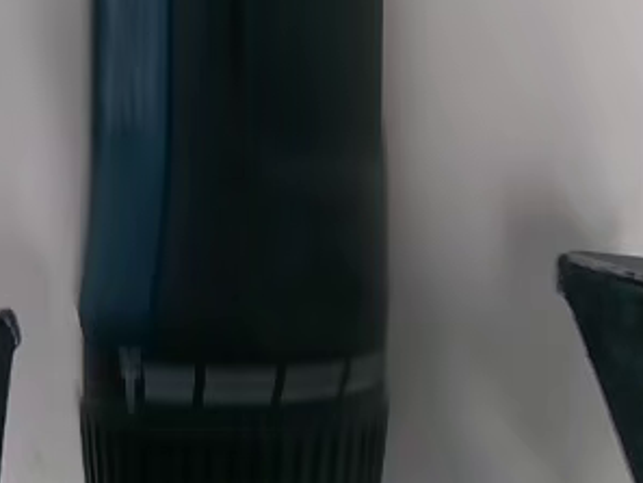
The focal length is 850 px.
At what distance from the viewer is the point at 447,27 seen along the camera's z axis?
11.5 cm

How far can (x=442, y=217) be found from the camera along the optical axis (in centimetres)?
11.6

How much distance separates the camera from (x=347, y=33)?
95 millimetres

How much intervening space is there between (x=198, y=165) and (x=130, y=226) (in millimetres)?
10

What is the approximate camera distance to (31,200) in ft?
0.395

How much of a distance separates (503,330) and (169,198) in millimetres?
50

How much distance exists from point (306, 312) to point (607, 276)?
0.106 ft

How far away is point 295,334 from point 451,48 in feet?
0.154

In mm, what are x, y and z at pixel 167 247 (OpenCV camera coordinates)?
(-17, 1, 91)

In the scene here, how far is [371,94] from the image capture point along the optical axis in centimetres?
9.9

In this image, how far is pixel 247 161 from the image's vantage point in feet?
0.296

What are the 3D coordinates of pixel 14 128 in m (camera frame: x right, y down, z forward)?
(-0.045, -0.017, 0.120)

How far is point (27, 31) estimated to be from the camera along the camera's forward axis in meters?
0.119

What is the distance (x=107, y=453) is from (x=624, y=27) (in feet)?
0.278

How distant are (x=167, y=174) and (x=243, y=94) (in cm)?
1.2

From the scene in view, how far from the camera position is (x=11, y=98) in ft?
0.394

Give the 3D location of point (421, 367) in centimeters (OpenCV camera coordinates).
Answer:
(1.3, 1.7, 11.6)

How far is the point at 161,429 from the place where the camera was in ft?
0.303
